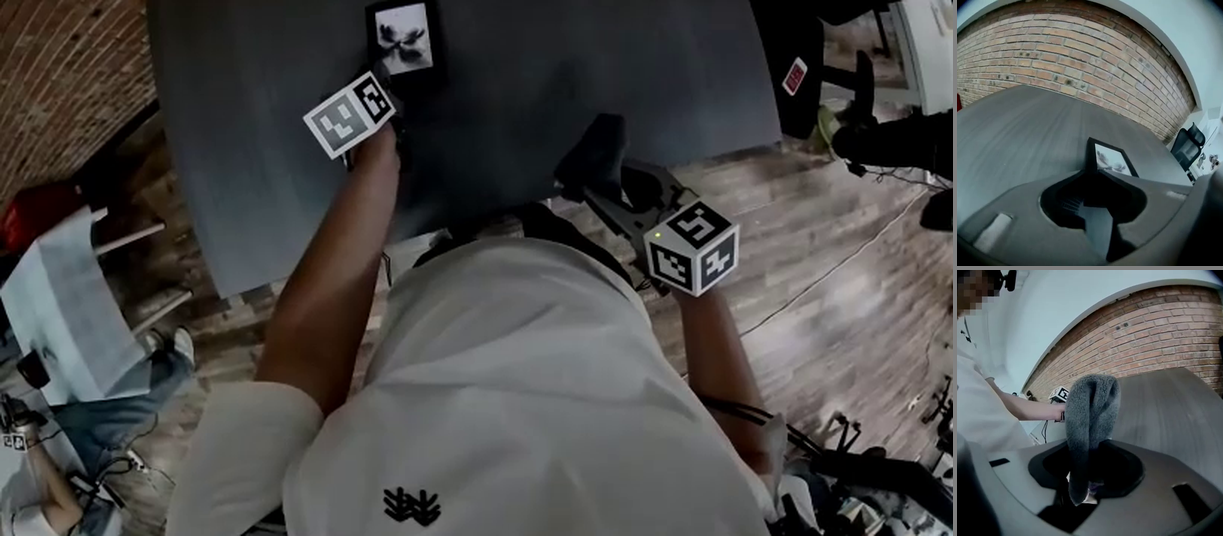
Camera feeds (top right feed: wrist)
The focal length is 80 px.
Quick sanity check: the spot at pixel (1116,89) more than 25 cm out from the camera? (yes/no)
yes

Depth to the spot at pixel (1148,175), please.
Around 19.9 cm.

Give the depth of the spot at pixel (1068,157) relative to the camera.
Close to 16.7 cm.

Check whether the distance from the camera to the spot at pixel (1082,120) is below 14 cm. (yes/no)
no

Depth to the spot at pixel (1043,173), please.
Close to 12.2 cm.

